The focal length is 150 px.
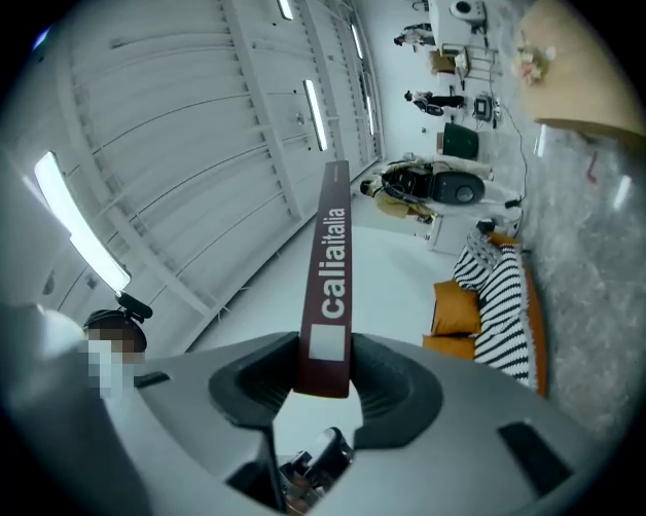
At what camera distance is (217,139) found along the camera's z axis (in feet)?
3.940

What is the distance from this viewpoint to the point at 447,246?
4.400 feet

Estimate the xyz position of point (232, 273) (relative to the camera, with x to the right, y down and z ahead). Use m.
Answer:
(-1.115, 0.198, 1.773)

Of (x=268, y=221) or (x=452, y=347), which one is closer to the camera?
(x=452, y=347)

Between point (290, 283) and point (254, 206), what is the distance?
1068 millimetres

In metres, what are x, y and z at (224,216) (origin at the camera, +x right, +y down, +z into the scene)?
(-1.099, -0.463, 1.545)

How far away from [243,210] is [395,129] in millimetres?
5232

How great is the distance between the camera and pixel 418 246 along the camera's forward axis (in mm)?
1580

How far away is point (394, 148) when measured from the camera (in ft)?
13.959

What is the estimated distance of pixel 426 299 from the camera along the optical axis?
1.141 m

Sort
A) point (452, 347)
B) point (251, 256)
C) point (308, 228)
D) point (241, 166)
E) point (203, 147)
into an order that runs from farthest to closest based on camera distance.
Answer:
point (308, 228) → point (251, 256) → point (241, 166) → point (203, 147) → point (452, 347)

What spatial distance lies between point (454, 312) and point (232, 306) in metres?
2.080

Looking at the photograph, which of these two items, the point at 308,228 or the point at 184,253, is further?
the point at 308,228

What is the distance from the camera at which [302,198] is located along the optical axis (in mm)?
2493

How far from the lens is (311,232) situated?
235.3 centimetres

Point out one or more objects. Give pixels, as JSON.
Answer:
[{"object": "book", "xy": [331, 269]}]

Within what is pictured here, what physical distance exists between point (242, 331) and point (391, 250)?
1802 millimetres

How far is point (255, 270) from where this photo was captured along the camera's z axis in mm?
1848
